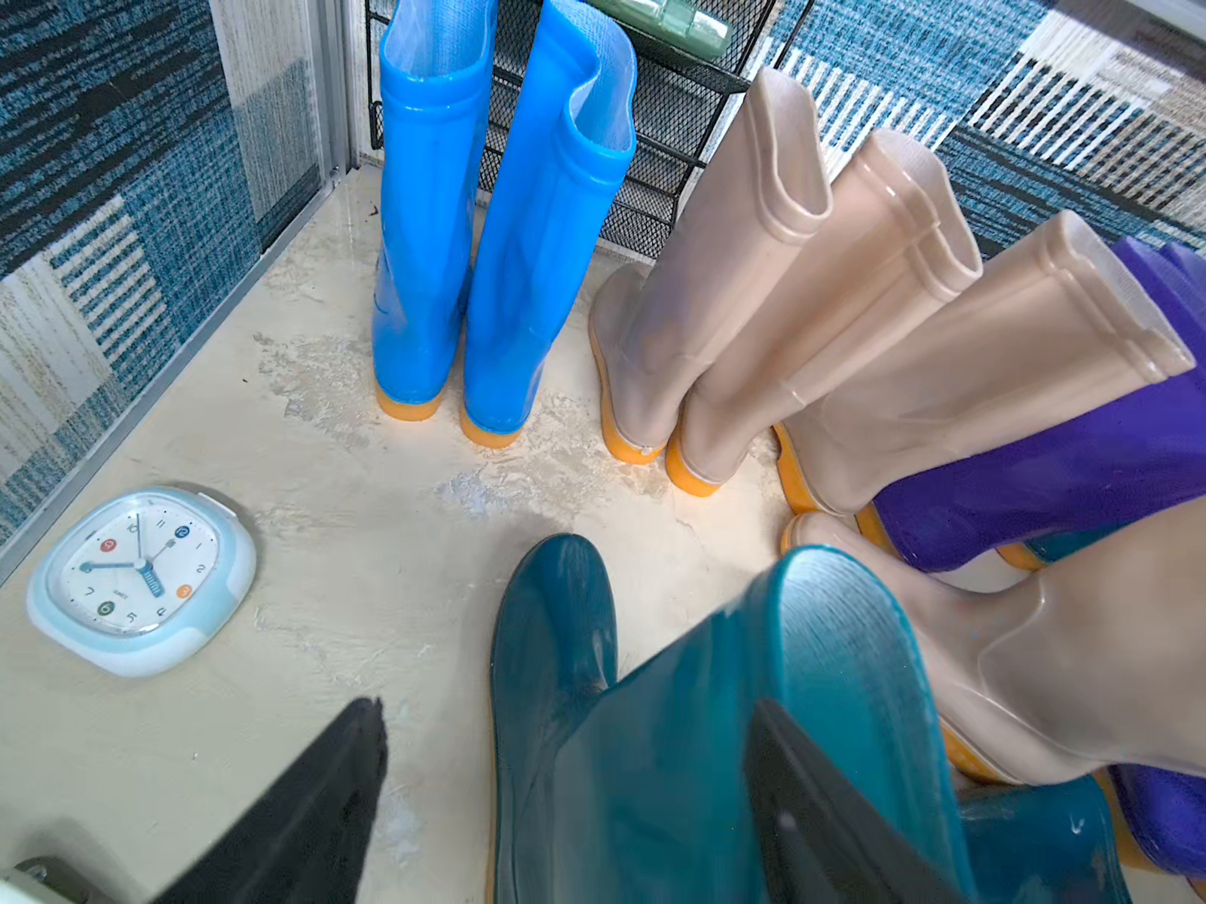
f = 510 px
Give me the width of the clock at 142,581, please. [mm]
I'd put it at 100 mm.

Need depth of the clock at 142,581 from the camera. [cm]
29.6 cm from the camera.

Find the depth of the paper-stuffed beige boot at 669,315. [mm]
359 mm from the camera.

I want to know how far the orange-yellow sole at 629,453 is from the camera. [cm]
About 46.7 cm.

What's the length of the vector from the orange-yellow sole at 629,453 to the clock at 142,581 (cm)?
Somewhere around 35.6 cm.

